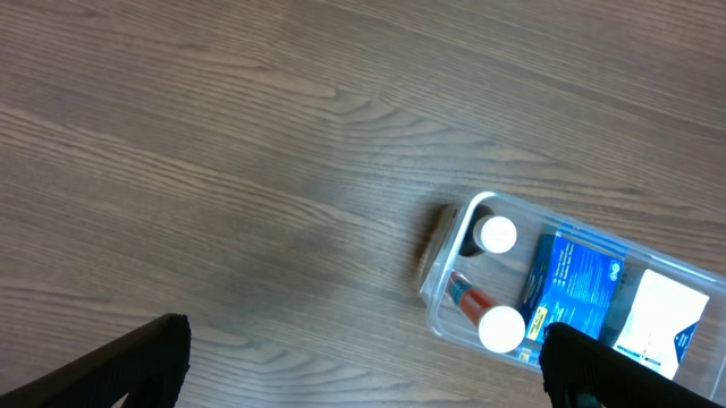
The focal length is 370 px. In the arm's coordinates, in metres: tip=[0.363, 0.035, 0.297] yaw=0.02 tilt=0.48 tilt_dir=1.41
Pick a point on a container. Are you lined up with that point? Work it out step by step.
Container: at (495, 271)
Where the gripper would land: (336, 241)
Error right in the image ≈ 0.177 m
Error up in the image ≈ -0.034 m
Image right, in the arm's axes = (cos(yaw), sin(yaw)) = (cos(0.02), sin(0.02)) = (1.000, 0.020)
Image up, in the arm's axes = (-sin(yaw), cos(yaw)) = (-0.020, 1.000)
Move = error right × image right + error up × image up = 0.177 × (1.000, 0.020) + (-0.034) × (-0.020, 1.000) = (0.178, -0.030) m
New position = tip + move = (0.363, 0.035) + (0.178, -0.030) = (0.541, 0.005) m
Length of the move = √(0.178² + (-0.030)²) = 0.181 m
Lined up (within 0.02 m)? 0.181 ≥ 0.02, so no
